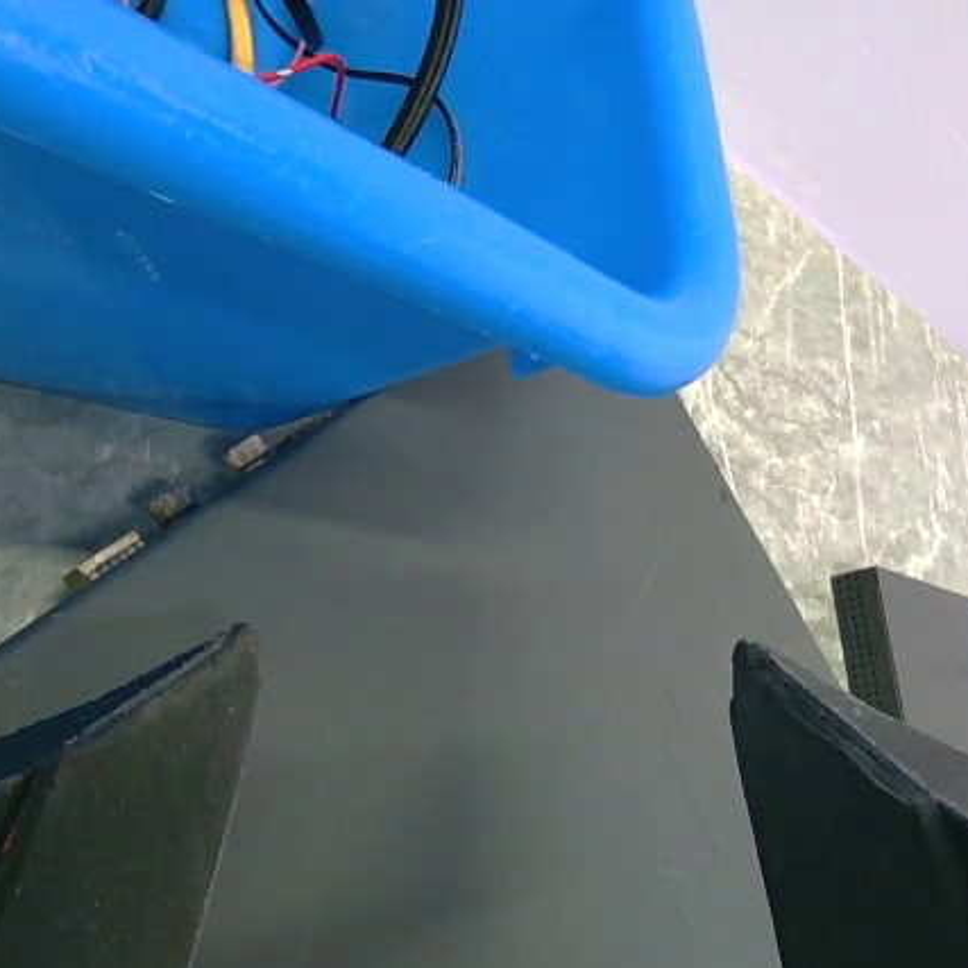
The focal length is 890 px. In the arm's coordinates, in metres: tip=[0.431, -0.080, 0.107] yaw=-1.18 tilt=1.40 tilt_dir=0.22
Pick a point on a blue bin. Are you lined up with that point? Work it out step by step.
Blue bin: at (60, 202)
Spot straight below the gripper: (329, 707)
Offset right in the image ≈ -0.081 m
Offset up in the image ≈ 0.043 m
Image right, in the arm's axes = (cos(yaw), sin(yaw)) = (cos(-1.18), sin(-1.18)) = (0.381, -0.925)
Image up, in the arm's axes = (-sin(yaw), cos(yaw)) = (0.925, 0.381)
Move = offset right × image right + offset up × image up = -0.081 × (0.381, -0.925) + 0.043 × (0.925, 0.381) = (0.009, 0.091) m
Goal = tip + move = (0.431, -0.080) + (0.009, 0.091) = (0.440, 0.011) m
Distance to move = √(0.009² + 0.091²) = 0.091 m
Lined up (within 0.02 m)? 0.091 ≥ 0.02, so no
